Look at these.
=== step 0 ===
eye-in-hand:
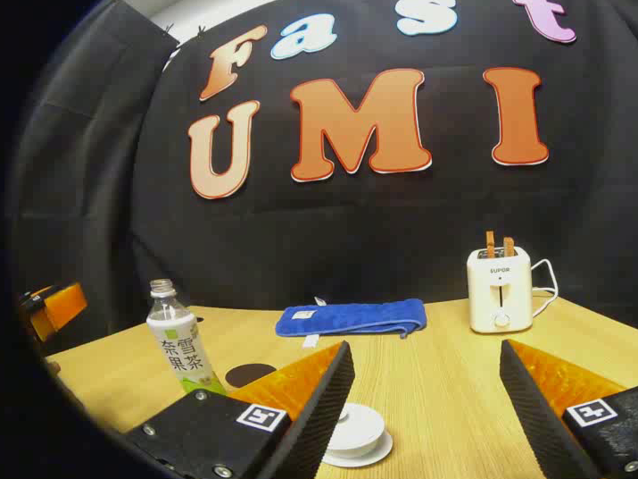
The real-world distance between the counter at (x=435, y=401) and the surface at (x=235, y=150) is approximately 85.0 cm.
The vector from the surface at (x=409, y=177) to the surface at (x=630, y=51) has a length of 91.7 cm.
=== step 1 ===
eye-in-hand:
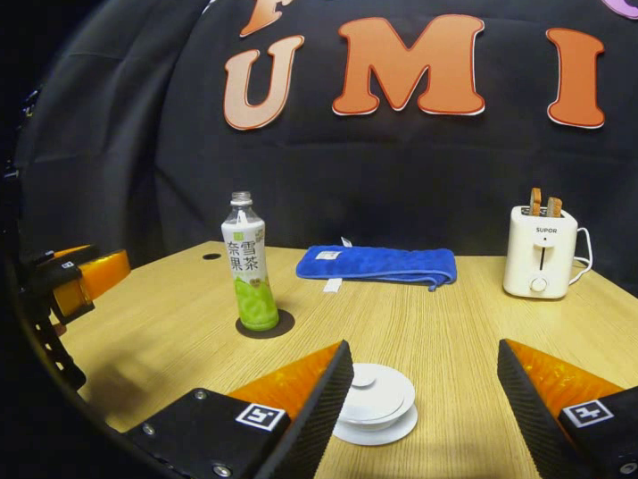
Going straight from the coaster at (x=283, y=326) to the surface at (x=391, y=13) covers 85.9 cm.
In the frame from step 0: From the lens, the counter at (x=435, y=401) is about 28.9 cm away.
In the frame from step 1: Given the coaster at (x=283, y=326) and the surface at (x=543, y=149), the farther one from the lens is the surface at (x=543, y=149).
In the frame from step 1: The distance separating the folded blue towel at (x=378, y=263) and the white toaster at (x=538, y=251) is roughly 32.5 cm.
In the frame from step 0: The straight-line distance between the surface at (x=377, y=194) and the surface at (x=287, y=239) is 29.0 cm.
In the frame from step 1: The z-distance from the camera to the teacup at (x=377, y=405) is 18.3 cm.
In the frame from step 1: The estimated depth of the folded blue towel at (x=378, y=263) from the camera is 60.1 cm.
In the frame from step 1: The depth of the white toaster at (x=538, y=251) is 38.2 cm.
